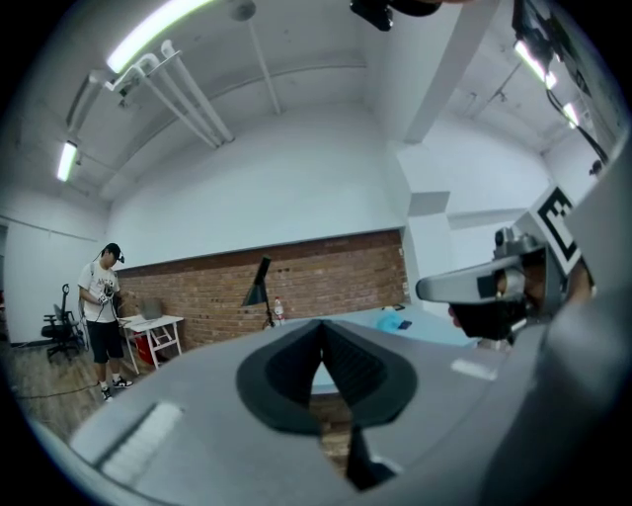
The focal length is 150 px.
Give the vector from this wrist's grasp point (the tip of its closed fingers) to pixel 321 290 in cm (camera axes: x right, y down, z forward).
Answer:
(3.6, 28.4, 115.4)

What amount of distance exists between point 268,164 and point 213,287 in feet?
4.41

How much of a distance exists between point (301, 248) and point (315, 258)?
0.15 meters

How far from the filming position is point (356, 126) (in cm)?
129.6

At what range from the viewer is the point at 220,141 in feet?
4.43

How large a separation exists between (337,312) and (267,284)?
675 mm

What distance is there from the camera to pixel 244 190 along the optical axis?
50.19 inches

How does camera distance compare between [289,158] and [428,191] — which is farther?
[289,158]

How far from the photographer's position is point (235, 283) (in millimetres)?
1317

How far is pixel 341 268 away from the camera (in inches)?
50.17

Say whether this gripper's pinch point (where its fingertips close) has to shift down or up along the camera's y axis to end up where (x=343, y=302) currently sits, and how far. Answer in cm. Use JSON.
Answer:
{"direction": "down", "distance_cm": 39.5}

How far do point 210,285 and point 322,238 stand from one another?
4.037 ft

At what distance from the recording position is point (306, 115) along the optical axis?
1.35m

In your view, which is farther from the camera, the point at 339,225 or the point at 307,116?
the point at 307,116

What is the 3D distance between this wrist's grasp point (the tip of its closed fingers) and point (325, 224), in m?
1.11

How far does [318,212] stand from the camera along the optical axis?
1204 mm

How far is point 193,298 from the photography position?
132.5cm

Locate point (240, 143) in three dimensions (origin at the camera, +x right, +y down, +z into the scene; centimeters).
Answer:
(-85.4, -121.2, 135.5)

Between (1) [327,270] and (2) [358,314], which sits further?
(1) [327,270]

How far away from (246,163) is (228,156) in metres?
0.30

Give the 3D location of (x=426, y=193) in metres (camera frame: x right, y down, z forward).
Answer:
(0.842, -0.446, 0.948)

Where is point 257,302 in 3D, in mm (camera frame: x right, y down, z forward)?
(-282, 247, 663)

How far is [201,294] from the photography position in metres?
1.32

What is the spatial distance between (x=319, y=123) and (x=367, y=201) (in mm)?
1057

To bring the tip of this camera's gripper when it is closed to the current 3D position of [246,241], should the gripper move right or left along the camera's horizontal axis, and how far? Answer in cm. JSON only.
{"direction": "left", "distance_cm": 61.2}
